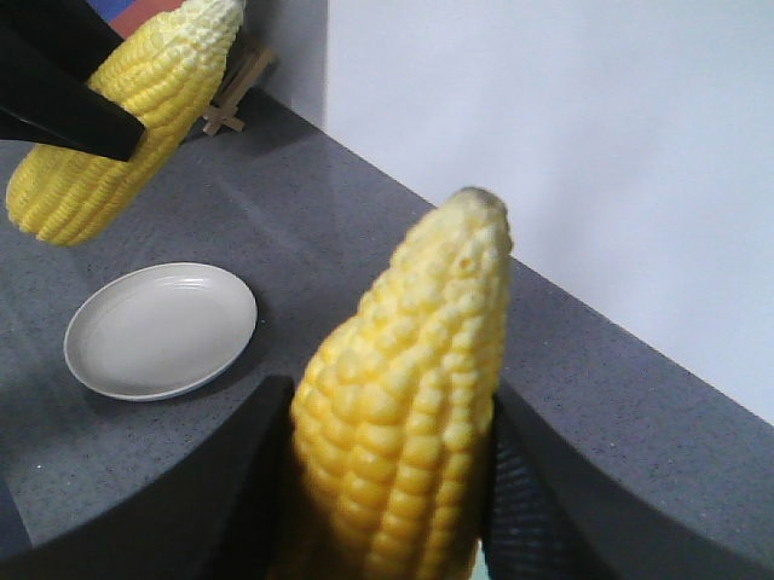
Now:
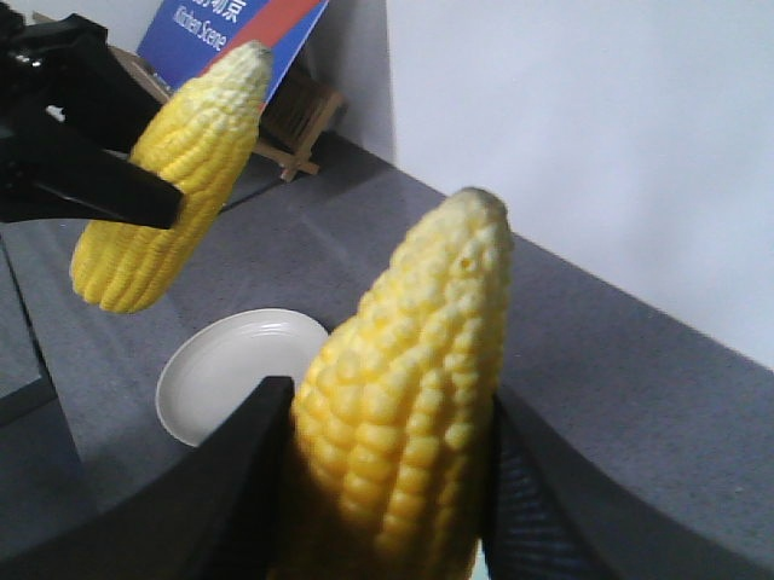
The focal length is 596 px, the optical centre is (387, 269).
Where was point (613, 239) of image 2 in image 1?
[524, 220]
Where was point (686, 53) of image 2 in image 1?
[604, 52]
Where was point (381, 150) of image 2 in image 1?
[309, 113]
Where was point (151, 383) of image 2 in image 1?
[56, 331]
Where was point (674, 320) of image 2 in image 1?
[570, 297]
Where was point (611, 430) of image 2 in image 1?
hidden
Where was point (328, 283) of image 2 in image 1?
[249, 241]
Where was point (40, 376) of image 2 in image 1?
out of view
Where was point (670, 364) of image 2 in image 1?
[564, 335]
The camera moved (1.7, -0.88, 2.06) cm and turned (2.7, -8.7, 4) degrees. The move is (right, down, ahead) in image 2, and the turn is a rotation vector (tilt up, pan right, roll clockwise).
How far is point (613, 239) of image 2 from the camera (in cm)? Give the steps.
Same point in image 1: (524, 220)
Lens distortion: small
Without the rotation = (524, 220) rotated by (-2.7, 8.7, -4) degrees = (620, 233)
Disparity in x = 620 - 613 = 7 px, too small to triangulate
Depth ~ 69.5 cm
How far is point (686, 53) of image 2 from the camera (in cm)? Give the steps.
Same point in image 1: (604, 52)
Lens distortion: small
Without the rotation = (604, 52) rotated by (-2.7, 8.7, -4) degrees = (692, 51)
Disparity in x = 692 - 686 = 6 px, too small to triangulate
Depth ~ 53.8 cm
